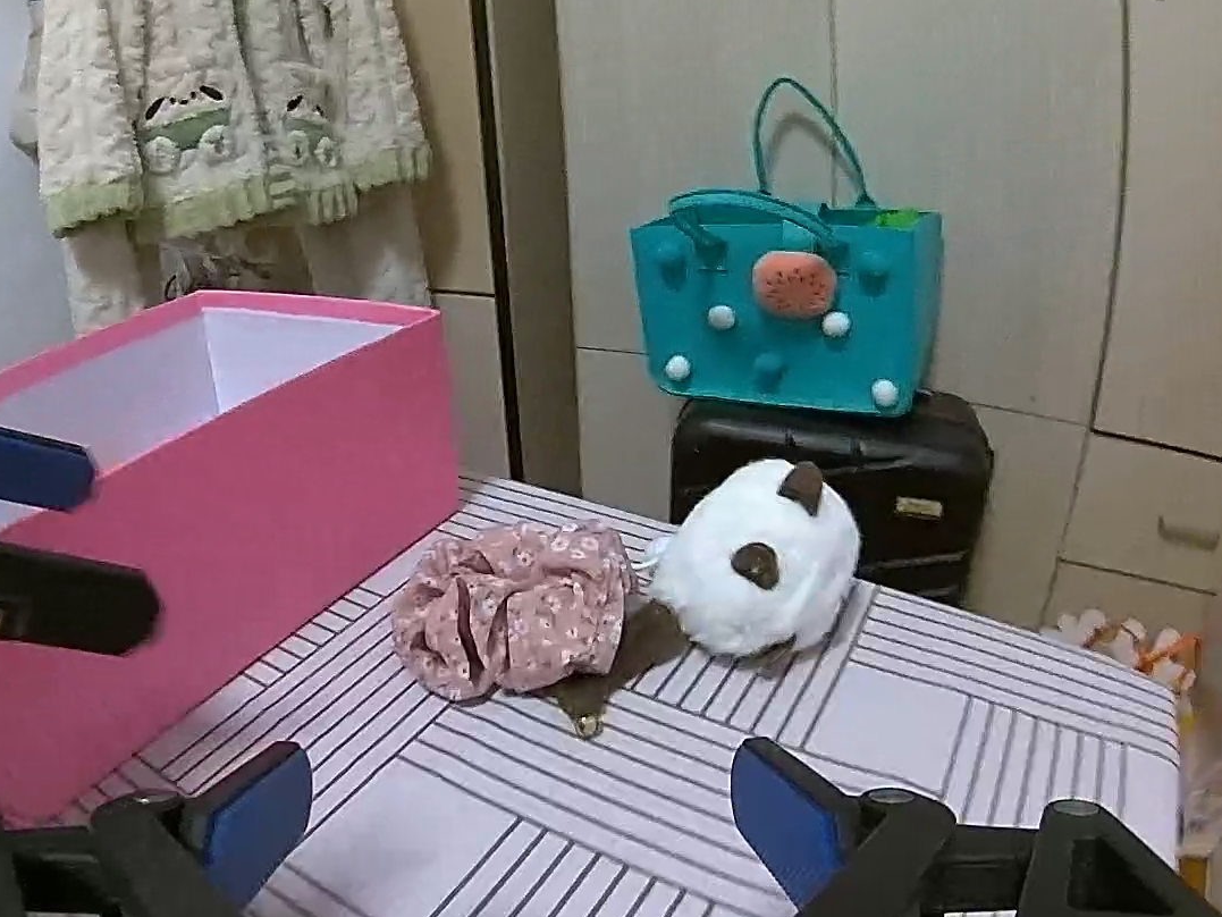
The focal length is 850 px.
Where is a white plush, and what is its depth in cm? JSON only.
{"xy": [730, 616], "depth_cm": 31.1}
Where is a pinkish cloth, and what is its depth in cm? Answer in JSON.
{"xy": [521, 605], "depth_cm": 31.8}
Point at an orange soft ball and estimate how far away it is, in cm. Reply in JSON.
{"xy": [792, 283], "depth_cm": 76.0}
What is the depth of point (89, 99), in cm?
80.2
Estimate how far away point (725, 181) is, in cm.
94.1
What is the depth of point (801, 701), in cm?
31.4
